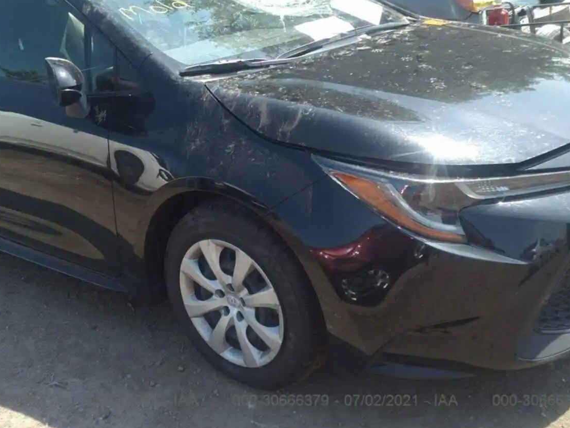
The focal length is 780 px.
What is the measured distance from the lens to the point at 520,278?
2.57 m

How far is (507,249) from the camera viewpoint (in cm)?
255

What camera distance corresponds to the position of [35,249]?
378 centimetres

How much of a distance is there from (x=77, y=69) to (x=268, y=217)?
1113mm

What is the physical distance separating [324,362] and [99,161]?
1256 millimetres

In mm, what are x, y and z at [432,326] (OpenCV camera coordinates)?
(492, 376, 2647)

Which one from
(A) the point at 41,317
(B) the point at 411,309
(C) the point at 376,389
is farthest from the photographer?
(A) the point at 41,317

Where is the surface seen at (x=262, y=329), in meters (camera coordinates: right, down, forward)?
(-0.09, 0.44, 2.97)

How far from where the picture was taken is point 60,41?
3419 millimetres

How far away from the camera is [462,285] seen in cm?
256

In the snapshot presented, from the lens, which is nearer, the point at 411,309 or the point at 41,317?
the point at 411,309

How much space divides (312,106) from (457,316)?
885mm

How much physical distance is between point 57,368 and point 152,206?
94 cm

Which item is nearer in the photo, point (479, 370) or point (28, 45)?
point (479, 370)

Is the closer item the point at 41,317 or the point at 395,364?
the point at 395,364

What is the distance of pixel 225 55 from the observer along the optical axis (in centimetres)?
330

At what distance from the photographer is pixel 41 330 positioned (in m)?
3.77

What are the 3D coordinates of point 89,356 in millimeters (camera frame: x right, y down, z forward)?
(-902, 656, 3522)

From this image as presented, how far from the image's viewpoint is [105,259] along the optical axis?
343cm

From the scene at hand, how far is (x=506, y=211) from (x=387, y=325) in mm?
539

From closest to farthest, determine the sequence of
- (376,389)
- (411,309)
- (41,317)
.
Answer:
(411,309) < (376,389) < (41,317)

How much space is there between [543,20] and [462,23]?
8.43 feet

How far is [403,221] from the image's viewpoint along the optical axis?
2.56m
